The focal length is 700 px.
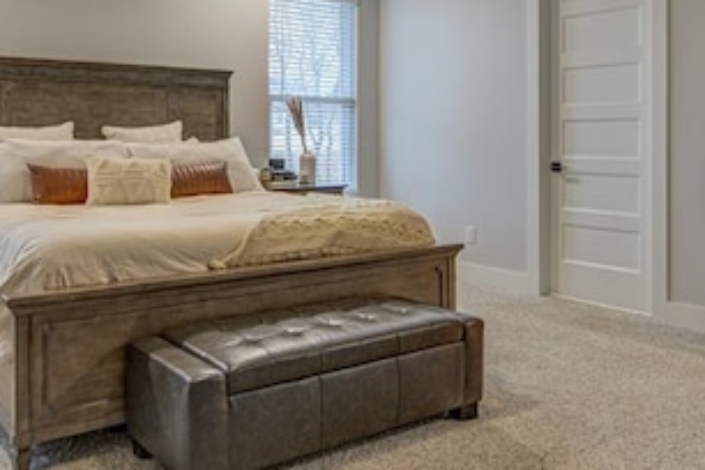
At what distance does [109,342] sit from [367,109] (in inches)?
168

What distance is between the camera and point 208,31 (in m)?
5.17

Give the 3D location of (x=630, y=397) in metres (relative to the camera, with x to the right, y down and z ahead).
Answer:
(1.22, 0.70, 3.38)

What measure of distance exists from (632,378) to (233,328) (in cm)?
207

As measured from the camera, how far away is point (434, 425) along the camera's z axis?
2.95m

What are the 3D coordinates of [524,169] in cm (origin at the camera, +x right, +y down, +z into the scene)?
(127, -52, 540)

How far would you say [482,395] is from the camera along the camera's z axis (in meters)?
3.15

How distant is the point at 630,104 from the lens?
4831mm

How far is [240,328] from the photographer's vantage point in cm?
264

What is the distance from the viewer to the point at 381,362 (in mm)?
2657

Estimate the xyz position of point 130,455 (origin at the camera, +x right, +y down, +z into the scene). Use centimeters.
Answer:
(-83, 80, 260)

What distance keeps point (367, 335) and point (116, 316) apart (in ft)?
3.02

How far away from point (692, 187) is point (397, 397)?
9.12 feet

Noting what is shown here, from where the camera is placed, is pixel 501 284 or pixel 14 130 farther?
pixel 501 284

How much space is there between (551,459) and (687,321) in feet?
7.68

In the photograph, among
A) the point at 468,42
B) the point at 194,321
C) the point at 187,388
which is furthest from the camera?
the point at 468,42

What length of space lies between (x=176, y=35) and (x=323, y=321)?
3.16 meters

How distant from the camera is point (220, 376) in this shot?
2247 millimetres

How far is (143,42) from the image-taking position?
4840 millimetres

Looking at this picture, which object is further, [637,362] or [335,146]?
[335,146]

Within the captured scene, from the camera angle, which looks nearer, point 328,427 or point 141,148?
point 328,427

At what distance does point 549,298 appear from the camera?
17.5ft

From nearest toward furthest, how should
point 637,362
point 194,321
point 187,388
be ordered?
point 187,388
point 194,321
point 637,362
